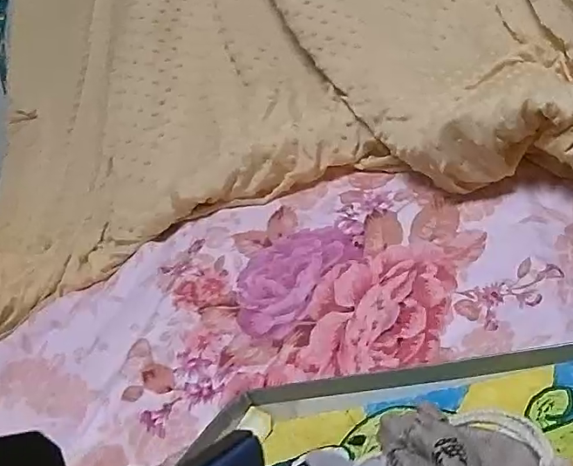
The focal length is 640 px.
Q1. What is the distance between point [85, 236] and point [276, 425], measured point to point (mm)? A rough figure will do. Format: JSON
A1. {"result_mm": 435}

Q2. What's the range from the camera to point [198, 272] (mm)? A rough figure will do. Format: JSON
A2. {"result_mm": 694}

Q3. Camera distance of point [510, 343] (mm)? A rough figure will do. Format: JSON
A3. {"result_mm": 487}

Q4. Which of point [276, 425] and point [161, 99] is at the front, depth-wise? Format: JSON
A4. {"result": "point [276, 425]"}

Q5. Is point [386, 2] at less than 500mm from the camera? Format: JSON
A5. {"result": false}

